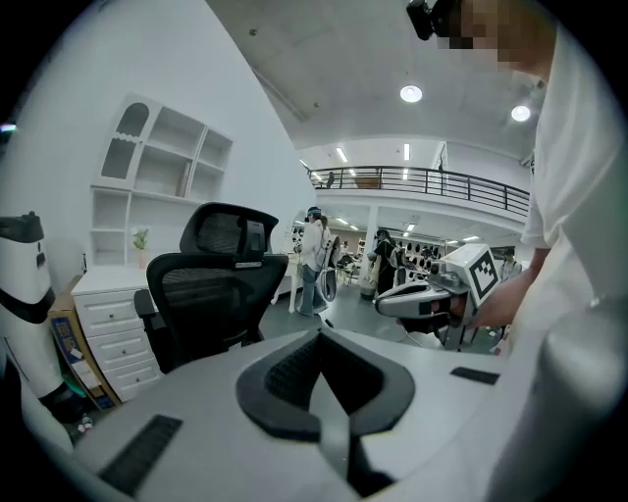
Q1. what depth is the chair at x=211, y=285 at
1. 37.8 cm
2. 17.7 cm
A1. 1. 37.8 cm

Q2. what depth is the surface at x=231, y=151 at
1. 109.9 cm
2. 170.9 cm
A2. 1. 109.9 cm

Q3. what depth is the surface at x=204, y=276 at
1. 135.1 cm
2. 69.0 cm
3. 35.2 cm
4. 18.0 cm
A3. 3. 35.2 cm

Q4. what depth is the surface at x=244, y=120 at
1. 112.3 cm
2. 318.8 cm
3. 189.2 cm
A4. 1. 112.3 cm

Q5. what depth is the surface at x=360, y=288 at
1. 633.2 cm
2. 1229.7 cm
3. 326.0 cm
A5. 3. 326.0 cm

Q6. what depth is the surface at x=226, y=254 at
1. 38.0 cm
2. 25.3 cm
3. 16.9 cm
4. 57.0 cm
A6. 1. 38.0 cm

